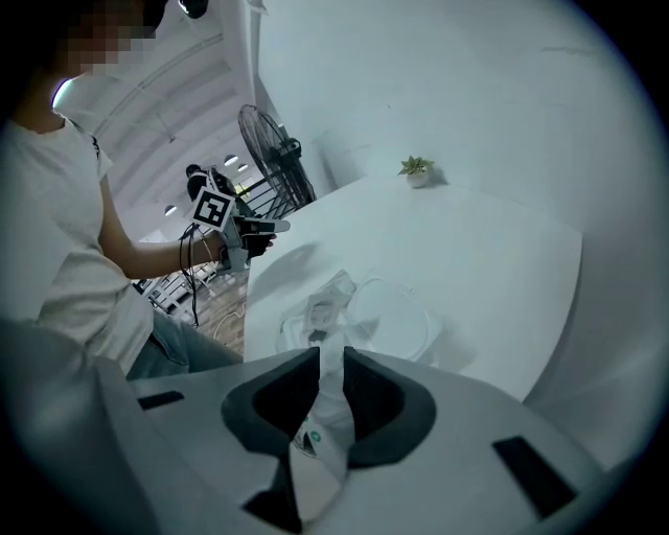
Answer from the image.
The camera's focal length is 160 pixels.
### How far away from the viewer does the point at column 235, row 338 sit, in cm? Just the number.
129.6

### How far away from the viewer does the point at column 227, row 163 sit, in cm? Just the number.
341.9

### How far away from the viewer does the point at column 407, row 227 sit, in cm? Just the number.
27.9

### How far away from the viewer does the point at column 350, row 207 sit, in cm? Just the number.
45.2

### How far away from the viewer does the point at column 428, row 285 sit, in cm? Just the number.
17.7

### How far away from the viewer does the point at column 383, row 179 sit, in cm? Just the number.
56.7

